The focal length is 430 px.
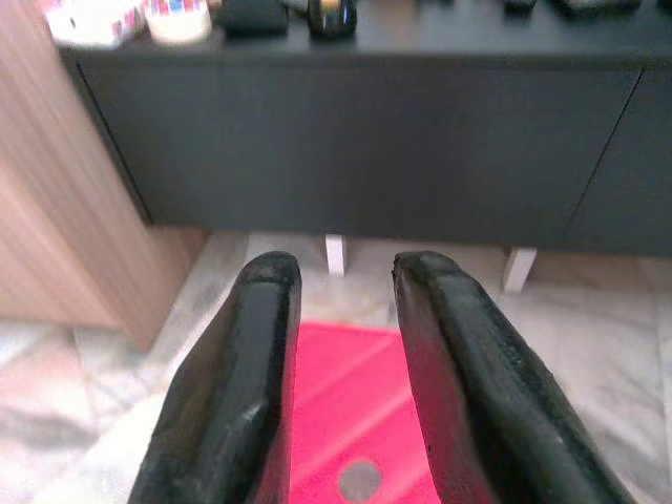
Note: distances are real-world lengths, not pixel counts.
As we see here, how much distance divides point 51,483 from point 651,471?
102.7cm

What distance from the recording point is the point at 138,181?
2.538ft

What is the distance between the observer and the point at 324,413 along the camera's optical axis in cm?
32.9

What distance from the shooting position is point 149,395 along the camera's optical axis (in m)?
0.837

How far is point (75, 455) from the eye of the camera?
767 mm

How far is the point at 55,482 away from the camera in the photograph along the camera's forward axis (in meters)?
0.739

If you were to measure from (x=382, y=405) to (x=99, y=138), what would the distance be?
66.3 centimetres

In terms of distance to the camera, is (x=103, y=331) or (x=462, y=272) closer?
(x=462, y=272)

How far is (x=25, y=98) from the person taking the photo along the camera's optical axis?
1.899 feet

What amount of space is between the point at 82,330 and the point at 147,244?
285 millimetres

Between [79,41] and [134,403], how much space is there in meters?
0.644

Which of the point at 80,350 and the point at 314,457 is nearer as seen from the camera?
the point at 314,457

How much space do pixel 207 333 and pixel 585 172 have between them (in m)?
0.694

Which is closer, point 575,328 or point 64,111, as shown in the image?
point 64,111

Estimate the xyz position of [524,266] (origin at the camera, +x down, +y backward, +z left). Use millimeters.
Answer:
(36, -890, -404)

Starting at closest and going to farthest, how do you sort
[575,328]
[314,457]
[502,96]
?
[314,457] → [502,96] → [575,328]

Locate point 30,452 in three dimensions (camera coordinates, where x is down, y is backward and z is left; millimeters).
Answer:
(374, -776, 559)

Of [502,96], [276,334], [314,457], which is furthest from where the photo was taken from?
[502,96]

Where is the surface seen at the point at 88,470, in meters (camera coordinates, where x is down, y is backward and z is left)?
(0.395, -0.747, 0.437)

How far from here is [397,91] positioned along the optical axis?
1.907 feet

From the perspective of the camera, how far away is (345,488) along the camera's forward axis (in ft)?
0.951

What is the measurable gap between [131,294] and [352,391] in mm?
644

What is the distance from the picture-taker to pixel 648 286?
0.953 metres
